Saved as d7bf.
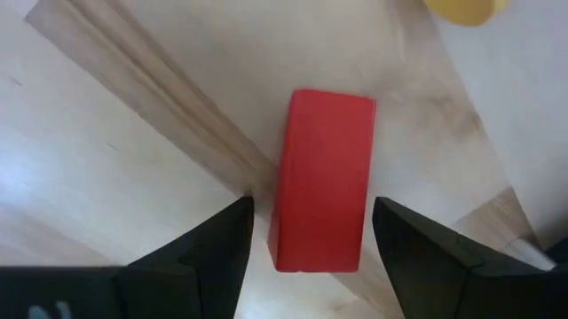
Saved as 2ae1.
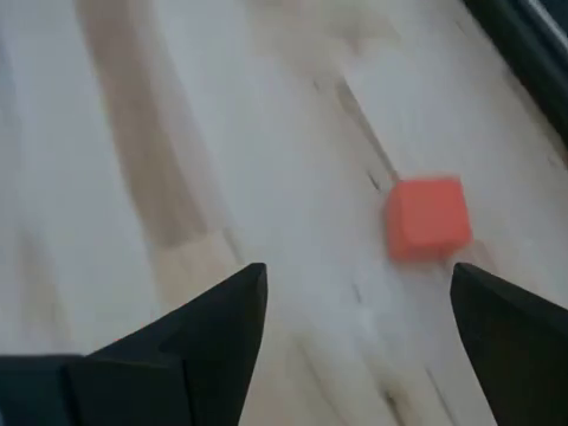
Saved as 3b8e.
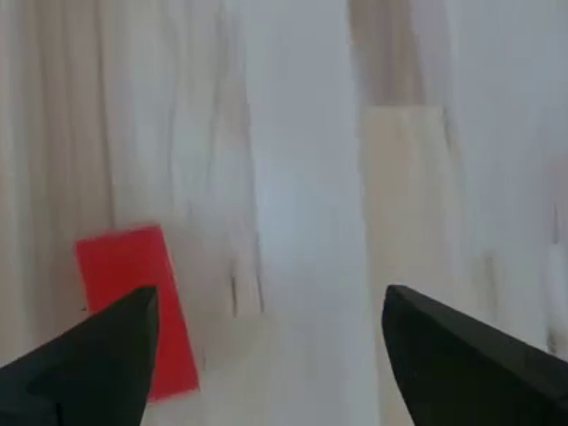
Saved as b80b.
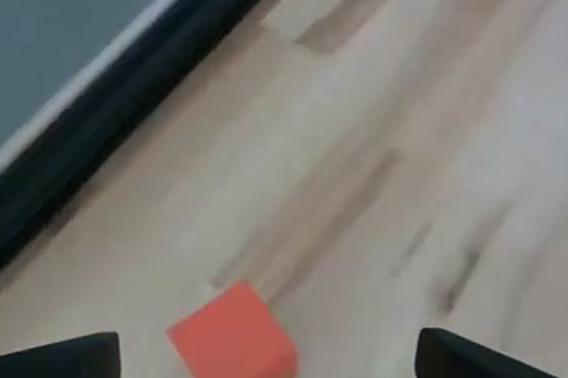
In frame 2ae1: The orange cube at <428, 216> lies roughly 6cm from the fingertips.
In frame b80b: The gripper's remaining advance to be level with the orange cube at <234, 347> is 4cm.
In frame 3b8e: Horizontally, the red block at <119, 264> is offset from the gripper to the left.
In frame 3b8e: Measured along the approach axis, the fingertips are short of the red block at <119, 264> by 5cm.
